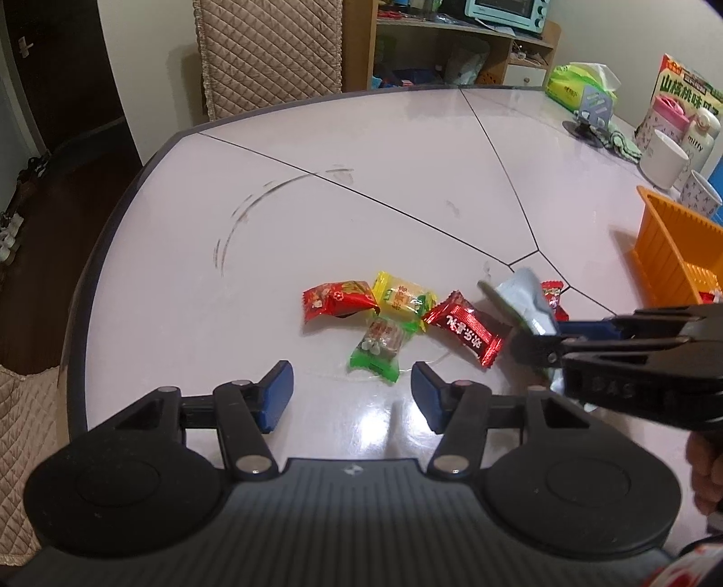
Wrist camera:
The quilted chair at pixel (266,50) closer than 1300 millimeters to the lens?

Yes

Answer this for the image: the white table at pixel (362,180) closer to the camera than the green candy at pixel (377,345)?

No

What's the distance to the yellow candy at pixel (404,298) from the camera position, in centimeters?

22.3 centimeters

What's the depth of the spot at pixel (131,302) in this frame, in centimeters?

22.4 centimeters

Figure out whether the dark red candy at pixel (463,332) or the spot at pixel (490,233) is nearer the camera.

The dark red candy at pixel (463,332)

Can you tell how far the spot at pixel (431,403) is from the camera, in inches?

4.3 inches

